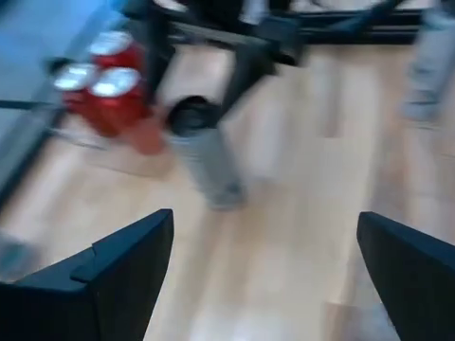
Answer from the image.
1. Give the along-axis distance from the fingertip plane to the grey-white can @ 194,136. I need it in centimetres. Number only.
18.0
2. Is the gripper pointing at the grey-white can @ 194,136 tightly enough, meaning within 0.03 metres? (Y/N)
N.
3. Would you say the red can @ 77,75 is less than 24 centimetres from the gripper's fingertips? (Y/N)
N.
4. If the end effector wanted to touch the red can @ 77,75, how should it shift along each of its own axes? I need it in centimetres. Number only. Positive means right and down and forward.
(-23.1, -4.0, 33.6)
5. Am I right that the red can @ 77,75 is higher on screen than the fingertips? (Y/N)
Y.
